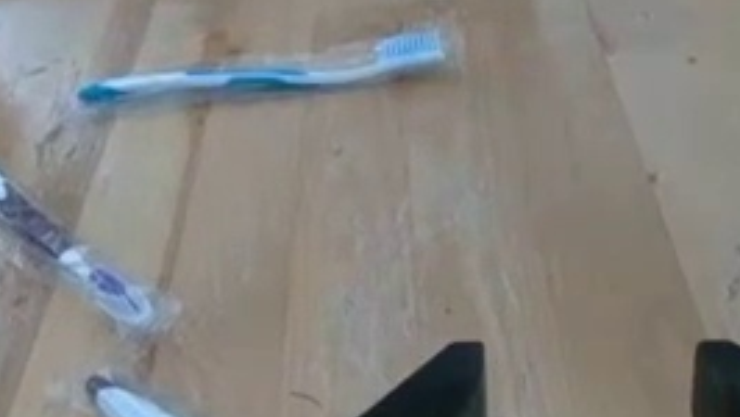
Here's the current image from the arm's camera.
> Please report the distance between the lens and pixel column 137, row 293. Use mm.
352 mm
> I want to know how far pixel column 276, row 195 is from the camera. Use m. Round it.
0.38 m
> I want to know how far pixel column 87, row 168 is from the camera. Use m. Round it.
0.43 m
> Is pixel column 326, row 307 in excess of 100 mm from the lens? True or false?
true
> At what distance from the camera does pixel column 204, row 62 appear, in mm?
476 mm
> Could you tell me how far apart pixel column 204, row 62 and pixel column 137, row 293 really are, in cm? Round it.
16 cm
